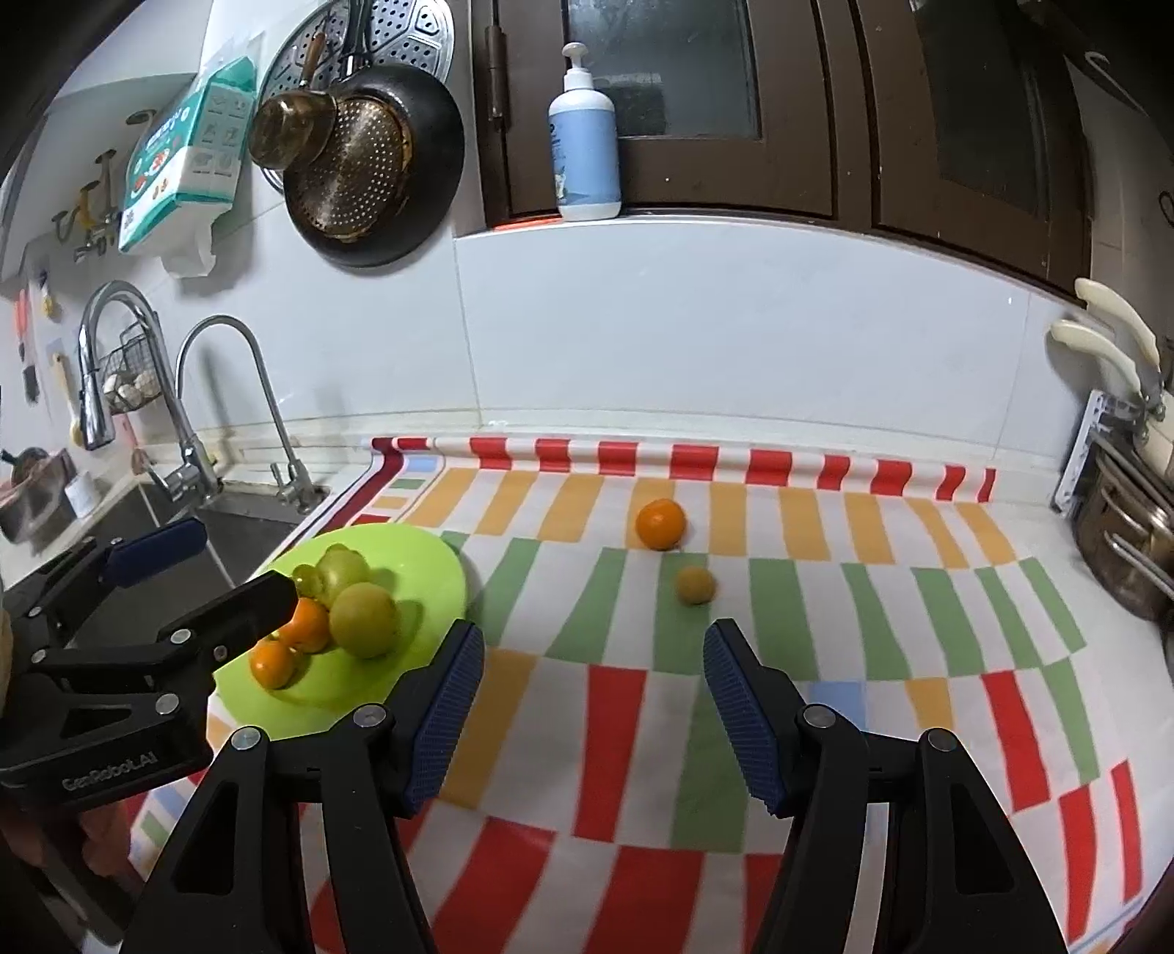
if the fingers only open to 7.3 centimetres, is the smaller orange at (662, 518) too wide for them? (yes/no)
no
Which way must the lime green plate at (413, 564) move to reach the smaller orange at (662, 518), left or right?
right
Locate the smaller yellow fruit at (695, 581) first; is the lime green plate at (413, 564) on its left or right side in the image?
left
With the large yellow-green fruit at (365, 617) as the goal, is the required motion of the smaller orange at (662, 518) to the left or to the right in the image?
left
